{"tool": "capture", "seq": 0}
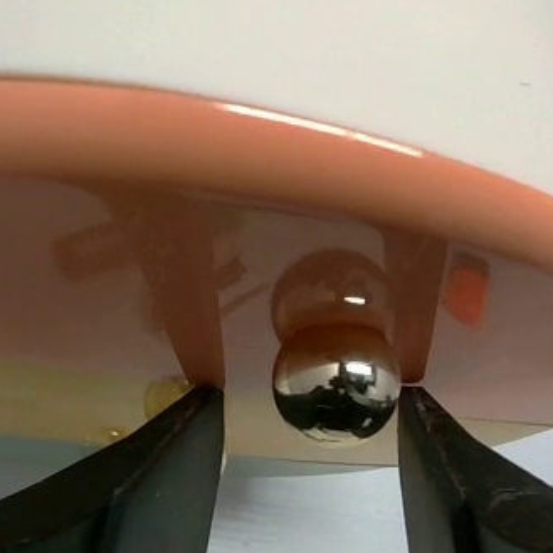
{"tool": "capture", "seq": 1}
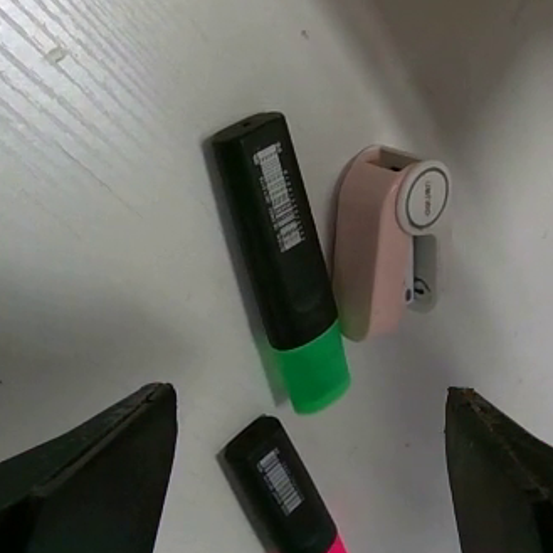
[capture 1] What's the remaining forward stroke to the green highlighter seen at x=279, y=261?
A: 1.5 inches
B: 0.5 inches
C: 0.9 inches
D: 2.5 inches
D
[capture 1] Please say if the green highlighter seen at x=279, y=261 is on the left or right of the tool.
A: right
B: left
B
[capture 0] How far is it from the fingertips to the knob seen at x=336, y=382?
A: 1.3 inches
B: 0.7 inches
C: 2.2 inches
A
